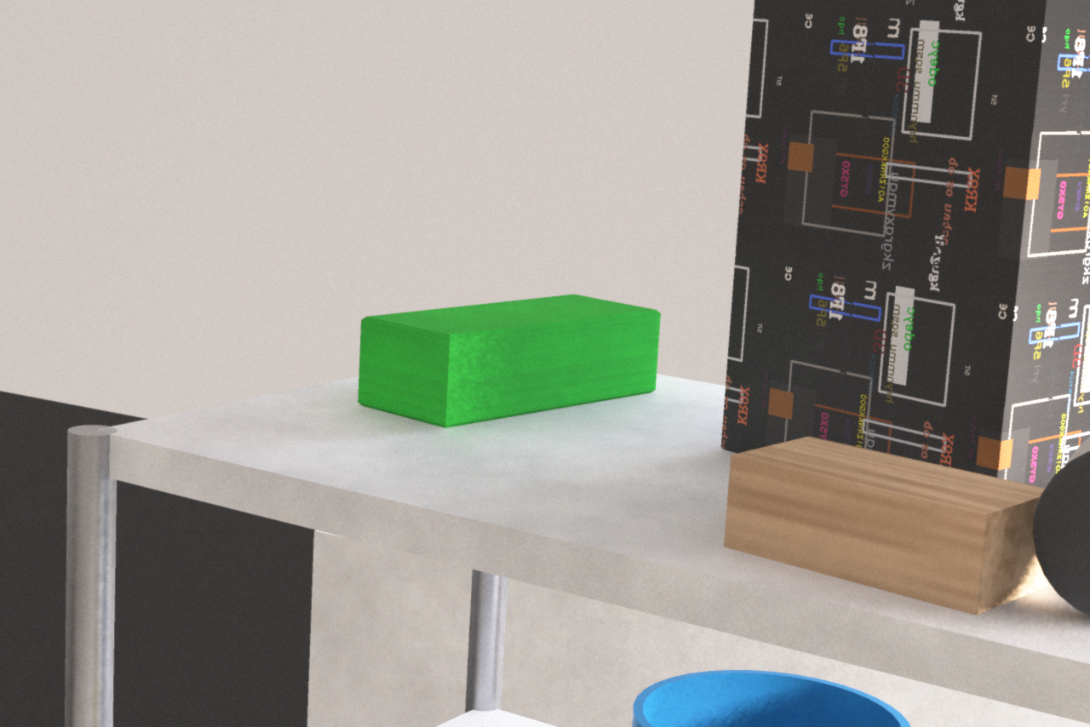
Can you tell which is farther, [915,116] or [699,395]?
[699,395]

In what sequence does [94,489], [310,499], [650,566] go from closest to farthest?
[650,566], [310,499], [94,489]

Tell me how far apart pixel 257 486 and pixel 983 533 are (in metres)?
0.217

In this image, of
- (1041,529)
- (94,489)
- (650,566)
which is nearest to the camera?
(1041,529)

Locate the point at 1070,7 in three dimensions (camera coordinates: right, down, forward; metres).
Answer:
(0.146, -0.099, 0.533)

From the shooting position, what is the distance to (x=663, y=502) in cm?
55.2

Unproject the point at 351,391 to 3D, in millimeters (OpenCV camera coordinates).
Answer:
(-69, 10, 682)

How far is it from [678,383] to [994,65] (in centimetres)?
22.6

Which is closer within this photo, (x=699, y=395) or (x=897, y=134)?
(x=897, y=134)

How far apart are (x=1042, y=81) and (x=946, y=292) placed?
66mm

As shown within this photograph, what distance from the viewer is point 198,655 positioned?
4.232 meters

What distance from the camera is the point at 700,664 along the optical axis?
1135mm

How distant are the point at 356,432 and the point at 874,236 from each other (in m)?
0.176

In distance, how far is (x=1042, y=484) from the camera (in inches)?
22.32

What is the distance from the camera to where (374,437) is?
61.4cm

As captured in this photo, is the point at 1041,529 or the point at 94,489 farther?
the point at 94,489

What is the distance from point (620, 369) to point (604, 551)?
19.7cm

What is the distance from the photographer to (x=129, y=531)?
5.157 m

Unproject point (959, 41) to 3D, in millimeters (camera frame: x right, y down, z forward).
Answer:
(118, -91, 545)

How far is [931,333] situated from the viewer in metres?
0.561

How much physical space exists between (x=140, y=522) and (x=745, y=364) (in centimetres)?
480.4

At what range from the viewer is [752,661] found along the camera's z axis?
3.670ft

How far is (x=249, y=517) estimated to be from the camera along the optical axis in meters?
5.365
